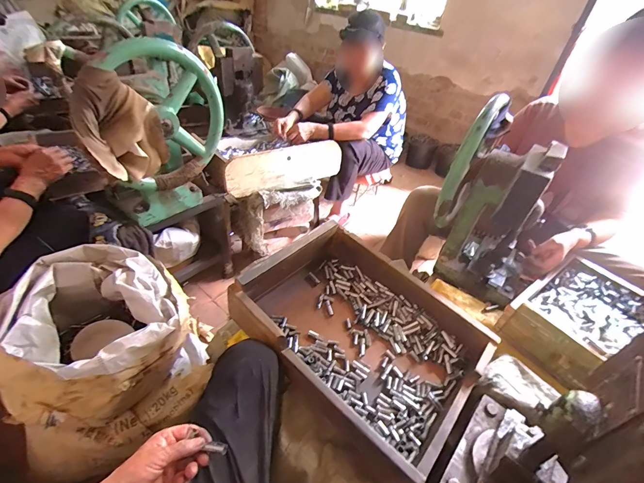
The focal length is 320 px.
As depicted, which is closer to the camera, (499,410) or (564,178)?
(499,410)

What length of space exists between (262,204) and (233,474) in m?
0.908

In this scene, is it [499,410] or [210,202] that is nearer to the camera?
[499,410]

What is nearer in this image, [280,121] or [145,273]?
[145,273]

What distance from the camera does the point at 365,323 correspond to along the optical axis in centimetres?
73.8

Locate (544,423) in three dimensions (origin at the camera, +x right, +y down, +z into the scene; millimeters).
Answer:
(296, 241, 423)

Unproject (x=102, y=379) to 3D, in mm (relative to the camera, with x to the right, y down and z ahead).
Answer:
(-405, 254, 587)

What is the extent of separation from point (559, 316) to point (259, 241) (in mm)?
992

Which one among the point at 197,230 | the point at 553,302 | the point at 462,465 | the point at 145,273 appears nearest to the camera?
the point at 462,465

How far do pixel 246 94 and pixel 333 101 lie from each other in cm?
54.0

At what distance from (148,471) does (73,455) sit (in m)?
0.422

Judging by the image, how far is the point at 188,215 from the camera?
108.2 cm

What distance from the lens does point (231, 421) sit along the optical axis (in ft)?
1.621

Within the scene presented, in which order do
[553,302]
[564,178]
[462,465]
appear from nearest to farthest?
[462,465] < [553,302] < [564,178]

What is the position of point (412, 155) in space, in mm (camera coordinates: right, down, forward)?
(795, -748, 2786)

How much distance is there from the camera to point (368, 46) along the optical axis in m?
1.518

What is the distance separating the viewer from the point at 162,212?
99.2cm

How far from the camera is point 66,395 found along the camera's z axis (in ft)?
1.968

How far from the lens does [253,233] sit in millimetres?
1253

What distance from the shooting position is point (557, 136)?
3.601 feet

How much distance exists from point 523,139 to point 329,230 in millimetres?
808

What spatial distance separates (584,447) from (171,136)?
3.211 feet

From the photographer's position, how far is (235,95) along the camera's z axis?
5.085 feet
